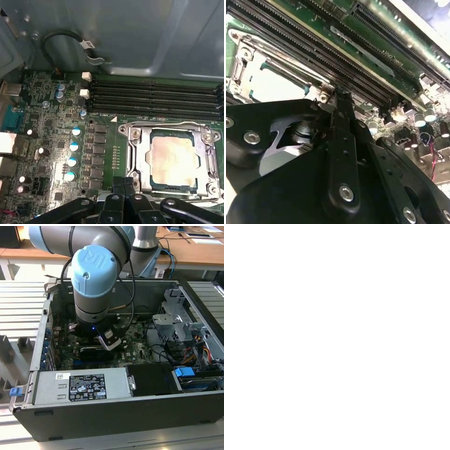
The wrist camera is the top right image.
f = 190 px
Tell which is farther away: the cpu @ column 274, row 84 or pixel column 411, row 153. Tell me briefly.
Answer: Pixel column 411, row 153 sits farther back.
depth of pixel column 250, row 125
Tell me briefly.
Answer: Looks like 3in.
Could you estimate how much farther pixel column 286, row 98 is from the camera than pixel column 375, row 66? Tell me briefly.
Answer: Pixel column 286, row 98 sits 2in further back.
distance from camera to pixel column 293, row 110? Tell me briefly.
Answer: The depth is 4in.
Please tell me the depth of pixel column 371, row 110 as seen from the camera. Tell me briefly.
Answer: It's roughly 7in from the lens.
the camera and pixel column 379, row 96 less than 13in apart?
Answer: yep
